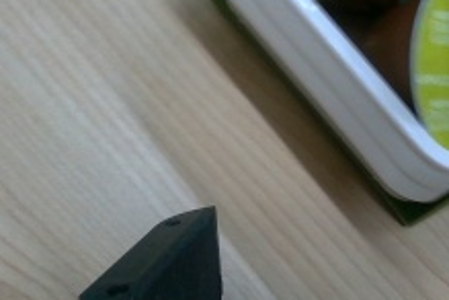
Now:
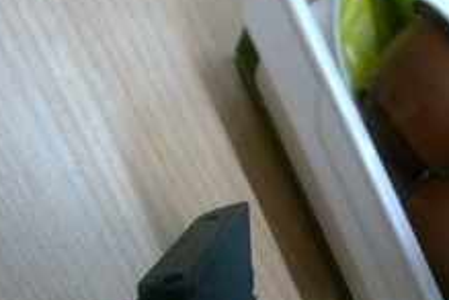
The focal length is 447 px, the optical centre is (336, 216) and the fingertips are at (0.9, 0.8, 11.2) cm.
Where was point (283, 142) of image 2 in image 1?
[267, 49]
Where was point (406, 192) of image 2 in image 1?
[366, 37]
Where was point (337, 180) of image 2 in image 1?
[289, 43]
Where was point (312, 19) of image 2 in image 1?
out of view
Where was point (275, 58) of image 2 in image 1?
out of view
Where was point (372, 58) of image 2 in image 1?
out of view
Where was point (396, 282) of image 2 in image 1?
[372, 123]
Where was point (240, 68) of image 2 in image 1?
out of view
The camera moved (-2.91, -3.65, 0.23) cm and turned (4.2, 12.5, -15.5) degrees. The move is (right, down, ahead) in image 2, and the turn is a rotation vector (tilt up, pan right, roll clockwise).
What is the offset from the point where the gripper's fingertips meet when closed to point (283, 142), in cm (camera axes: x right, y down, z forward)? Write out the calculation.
Match in image 1: (267, 49)
Lens distortion: small
Corrected for the turn = (267, 49) rotated by (-4.2, -12.5, 15.5) degrees = (212, 52)
Parallax in y = 52 − 142 = -90 px
Pixels from centre = 52 − 216 = -164 px
Depth = (focal length × move down − pixels from centre × move ahead) ÷ parallax = (447 × (-3.65) − (-164) × 0.23) ÷ (-90) = (-1631.55 − (-37.72)) ÷ (-90) = -1593.83 ÷ (-90) = 17.7 cm
Right of the camera = (x − centre x) × depth ÷ focal length = (283 − 336) × 17.7 ÷ 447 = -2.1 cm
Down from the camera = (y − centre y) × depth ÷ focal length = (142 − 216) × 17.7 ÷ 447 = -2.9 cm
From the fingertips = (right, down, depth) − fingertips = (-2.1, -2.9, 17.7) − (0.9, 0.8, 11.2) = (-3.0, -3.7, 6.5) cm
Between the fingers? no
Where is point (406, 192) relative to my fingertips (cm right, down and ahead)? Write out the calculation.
Match in image 1: (366, 37)
Lens distortion: small
Corrected for the turn = (366, 37) rotated by (-4.2, -12.5, 15.5) degrees = (311, 75)
Parallax in y = 75 − 192 = -117 px
Pixels from centre = 75 − 216 = -141 px
Depth = (focal length × move down − pixels from centre × move ahead) ÷ parallax = (447 × (-3.65) − (-141) × 0.23) ÷ (-117) = (-1631.55 − (-32.43)) ÷ (-117) = -1599.12 ÷ (-117) = 13.7 cm
Right of the camera = (x − centre x) × depth ÷ focal length = (406 − 336) × 13.7 ÷ 447 = 2.1 cm
Down from the camera = (y − centre y) × depth ÷ focal length = (192 − 216) × 13.7 ÷ 447 = -0.7 cm
From the fingertips = (right, down, depth) − fingertips = (2.1, -0.7, 13.7) − (0.9, 0.8, 11.2) = (1.2, -1.5, 2.5) cm
Between the fingers? no
